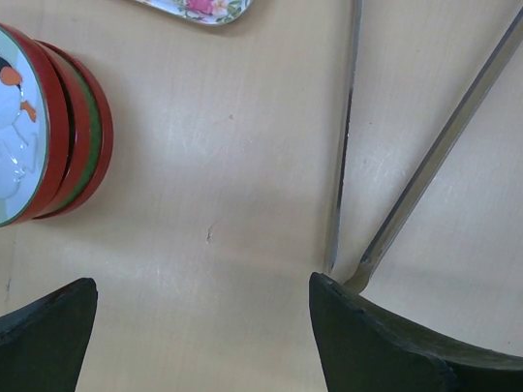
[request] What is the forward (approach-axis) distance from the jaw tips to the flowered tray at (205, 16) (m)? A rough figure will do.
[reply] 0.14
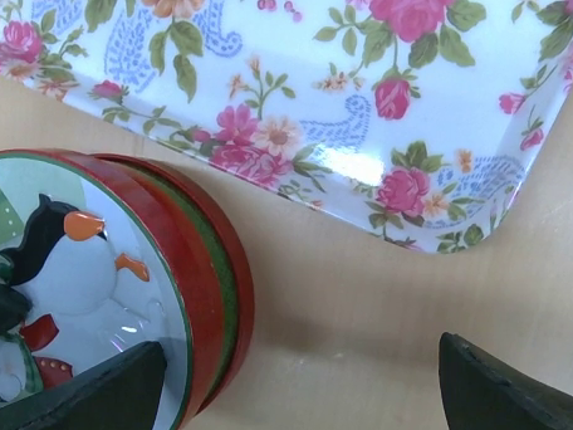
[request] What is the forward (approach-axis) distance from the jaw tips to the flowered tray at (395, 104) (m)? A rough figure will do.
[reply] 0.07
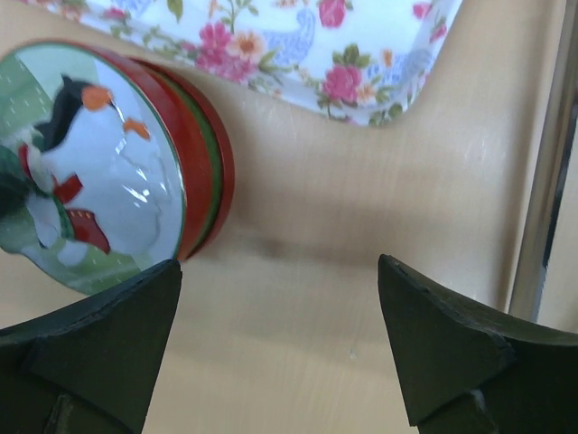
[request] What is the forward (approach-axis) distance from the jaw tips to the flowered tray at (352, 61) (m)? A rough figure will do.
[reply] 0.07
